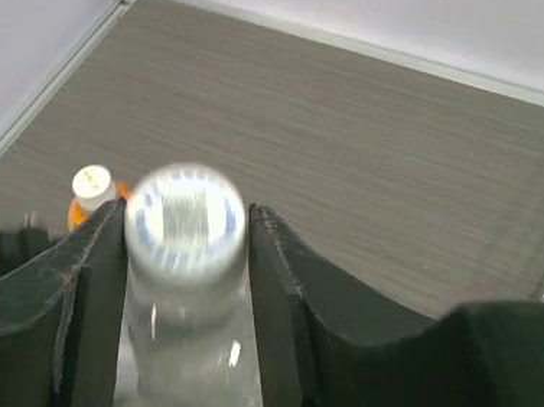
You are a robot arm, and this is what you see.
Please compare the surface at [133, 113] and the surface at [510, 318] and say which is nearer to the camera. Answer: the surface at [510, 318]
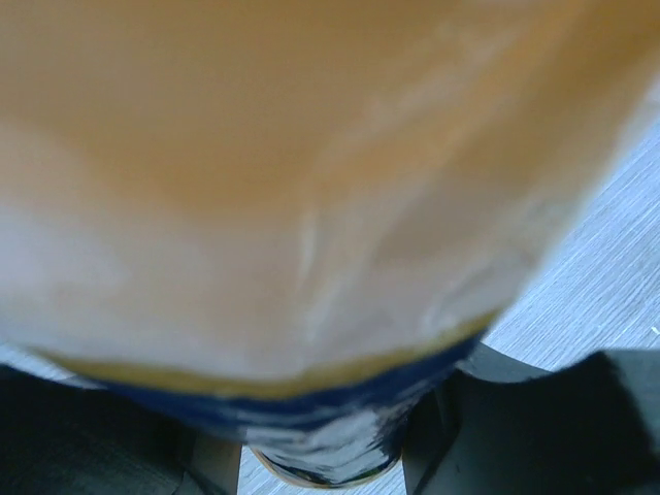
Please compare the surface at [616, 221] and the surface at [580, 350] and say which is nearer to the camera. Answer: the surface at [580, 350]
